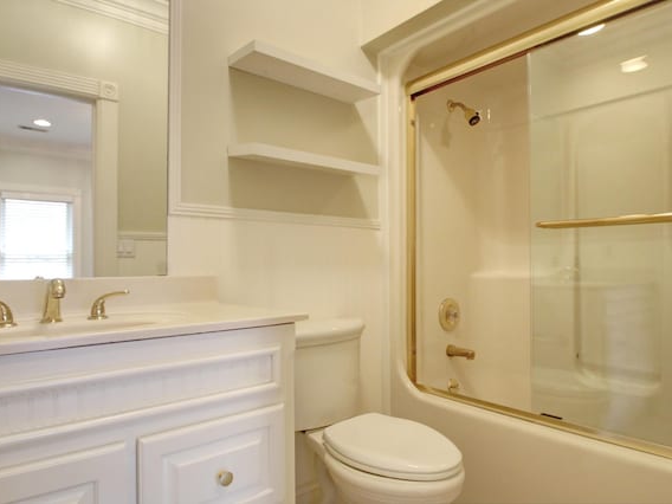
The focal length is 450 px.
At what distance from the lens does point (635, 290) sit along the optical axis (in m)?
1.84

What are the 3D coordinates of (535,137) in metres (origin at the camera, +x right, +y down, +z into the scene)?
(0.91, -0.52, 2.04)

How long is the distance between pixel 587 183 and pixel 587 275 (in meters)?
0.40

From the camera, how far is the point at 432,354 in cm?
212

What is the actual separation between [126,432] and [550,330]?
1779mm

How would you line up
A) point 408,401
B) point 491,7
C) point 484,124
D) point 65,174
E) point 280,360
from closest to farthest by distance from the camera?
point 280,360, point 65,174, point 491,7, point 408,401, point 484,124

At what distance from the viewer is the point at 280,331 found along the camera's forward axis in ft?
3.60

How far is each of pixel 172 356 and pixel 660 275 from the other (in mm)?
1852

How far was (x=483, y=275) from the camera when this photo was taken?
7.68 ft

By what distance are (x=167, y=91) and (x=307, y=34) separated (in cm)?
66

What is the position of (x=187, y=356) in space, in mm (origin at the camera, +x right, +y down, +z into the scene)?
(-308, 218, 955)

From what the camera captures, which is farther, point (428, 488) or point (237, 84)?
point (237, 84)

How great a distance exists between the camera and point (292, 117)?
70.8 inches

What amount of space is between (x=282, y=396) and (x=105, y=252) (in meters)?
0.71

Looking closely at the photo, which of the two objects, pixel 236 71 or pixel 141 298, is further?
pixel 236 71

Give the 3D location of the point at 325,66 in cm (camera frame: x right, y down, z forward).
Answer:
(-4, -68, 168)

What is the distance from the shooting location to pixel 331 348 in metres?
1.55

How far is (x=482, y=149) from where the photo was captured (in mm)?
2429

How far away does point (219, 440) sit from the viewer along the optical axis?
3.23 ft

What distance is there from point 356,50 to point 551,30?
0.80m

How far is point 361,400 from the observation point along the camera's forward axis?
6.53 ft

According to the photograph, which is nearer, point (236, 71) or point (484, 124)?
point (236, 71)

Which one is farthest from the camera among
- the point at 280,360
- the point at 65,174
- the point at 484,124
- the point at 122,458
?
the point at 484,124
